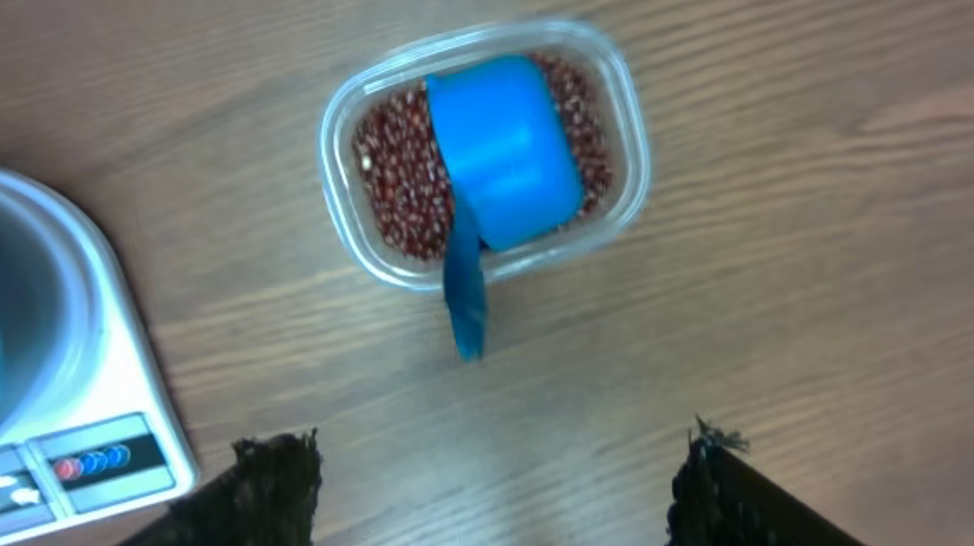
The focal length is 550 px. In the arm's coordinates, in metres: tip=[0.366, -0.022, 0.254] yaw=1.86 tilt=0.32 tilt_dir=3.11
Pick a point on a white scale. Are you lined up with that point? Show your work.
White scale: at (82, 458)
Spot straight below the gripper: (466, 269)
Error right in the picture ~ -0.231 m
Error up in the picture ~ -0.111 m
Picture right, in the arm's axes = (cos(yaw), sin(yaw)) = (cos(1.86), sin(1.86)) = (-0.285, 0.958)
Picture up, in the arm's axes = (-sin(yaw), cos(yaw)) = (-0.958, -0.285)
Move = error right * picture right + error up * picture up = -0.231 * (-0.285, 0.958) + (-0.111) * (-0.958, -0.285) = (0.172, -0.190) m
Target = tip + move = (0.366, -0.022) + (0.172, -0.190) = (0.538, -0.212) m
Length of the move = sqrt(0.172**2 + (-0.190)**2) = 0.256 m
Lined up (within 0.02 m)? 0.256 >= 0.02, so no
